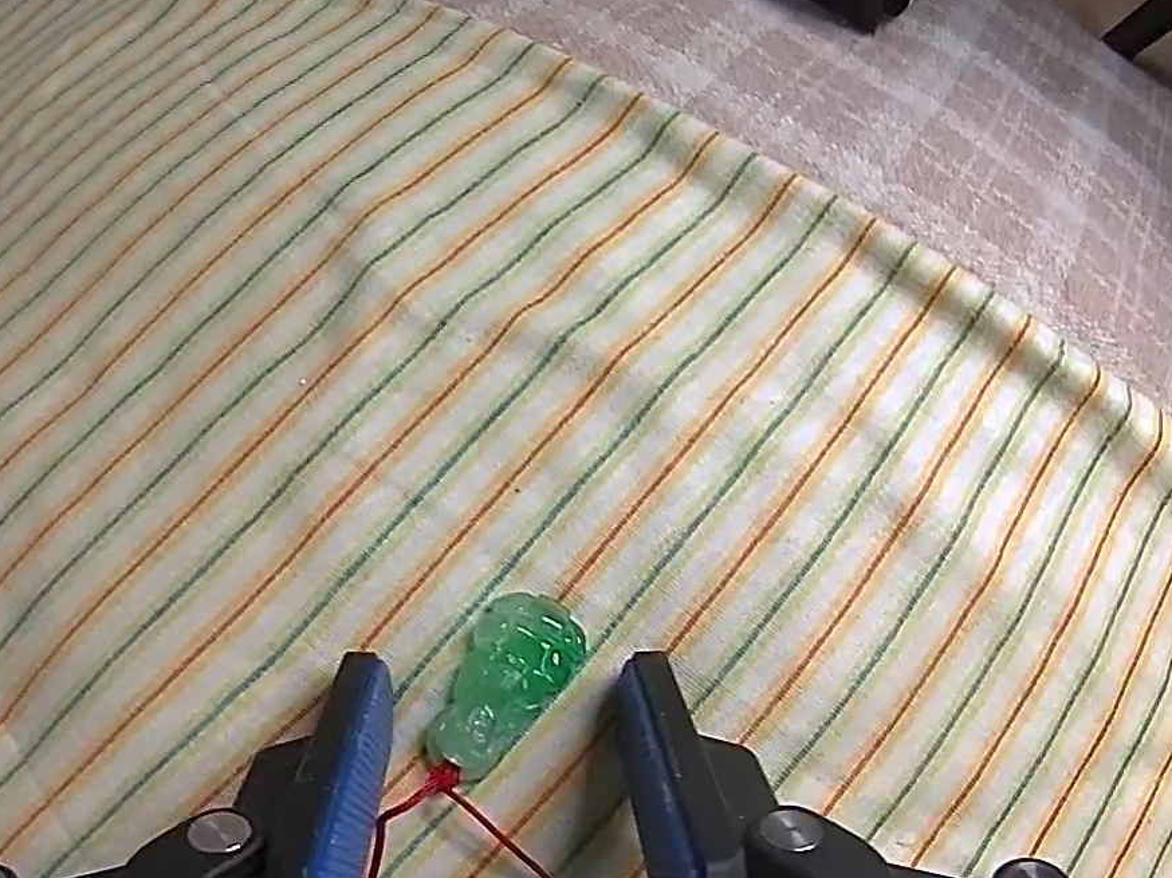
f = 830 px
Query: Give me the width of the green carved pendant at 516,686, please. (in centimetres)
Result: The green carved pendant at 516,686: about 1.6 centimetres.
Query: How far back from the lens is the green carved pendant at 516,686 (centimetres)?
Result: It's roughly 12.0 centimetres from the lens.
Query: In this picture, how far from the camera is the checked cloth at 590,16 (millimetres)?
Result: About 184 millimetres from the camera.
